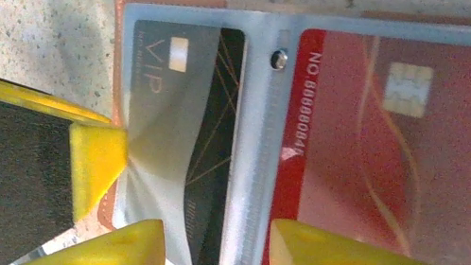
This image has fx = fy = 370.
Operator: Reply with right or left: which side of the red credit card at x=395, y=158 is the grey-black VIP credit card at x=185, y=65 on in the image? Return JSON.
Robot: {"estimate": "left"}
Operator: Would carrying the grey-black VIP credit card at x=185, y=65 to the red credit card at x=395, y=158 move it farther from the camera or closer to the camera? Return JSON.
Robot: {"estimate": "closer"}
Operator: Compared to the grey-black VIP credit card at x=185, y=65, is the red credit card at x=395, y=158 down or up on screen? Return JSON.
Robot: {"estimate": "down"}
